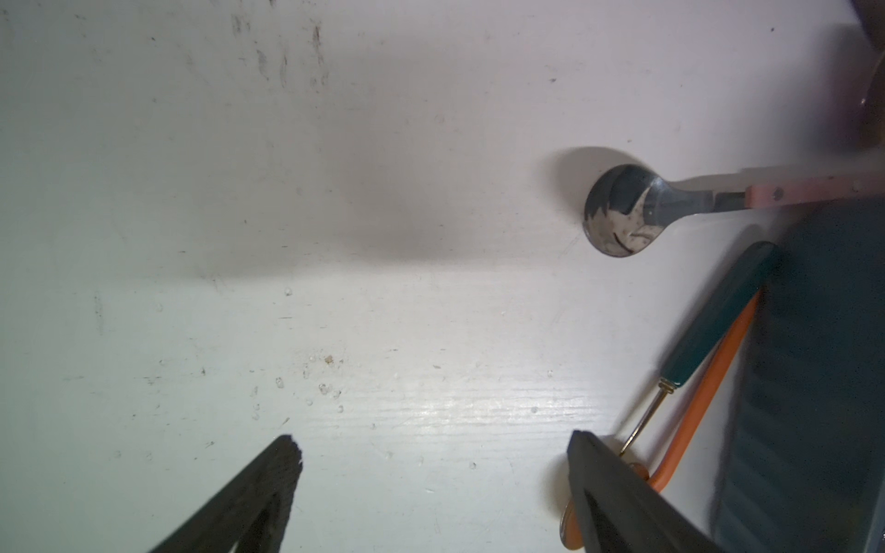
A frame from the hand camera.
To drag the pink-handled spoon at (622,210) across to the teal-handled spoon at (713,316), does it go up or down in the image?
1. down 2. up
1. down

Looking across the image horizontally, which side of the gripper fingers is the pink-handled spoon at (622,210) on?
1. left 2. right
2. right

Seen in this image, does the teal-handled spoon at (713,316) lie right or left of the gripper?
1. right 2. left
1. right

